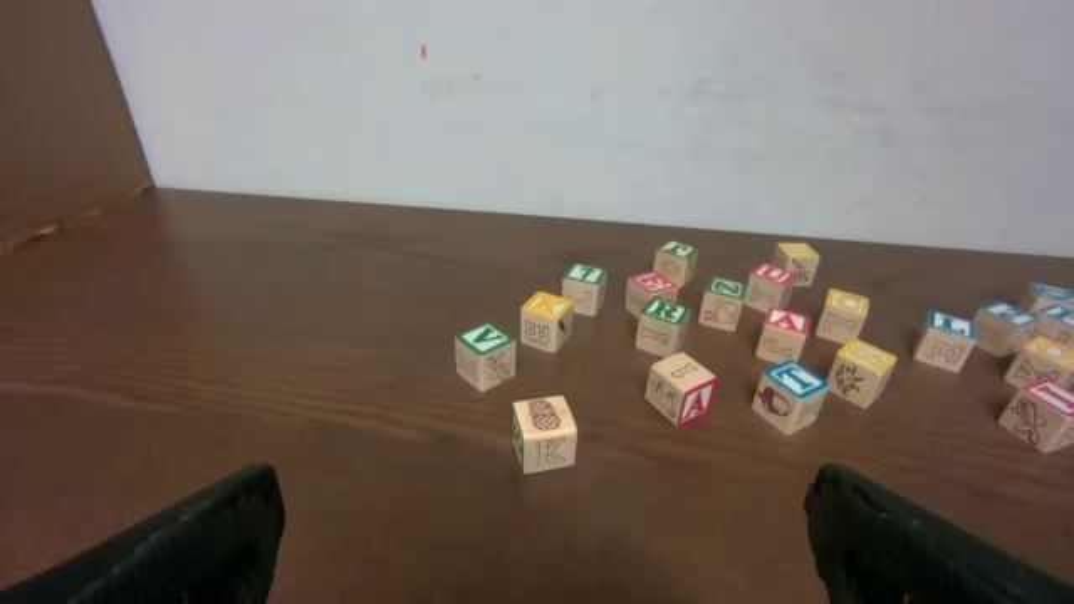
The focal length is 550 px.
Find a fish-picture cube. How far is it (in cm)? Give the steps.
Position in the image: (482, 343)
Edge pixels: (484, 324), (484, 390)
Apparent size = 390 - 324 = 66 px
Real size: about 4.4 cm
Distance = focal length * real size / apparent size = 550 * 4.4 / 66 = 36.7 cm
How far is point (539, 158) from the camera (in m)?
0.590
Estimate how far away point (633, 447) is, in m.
0.325
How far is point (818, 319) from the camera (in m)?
0.455
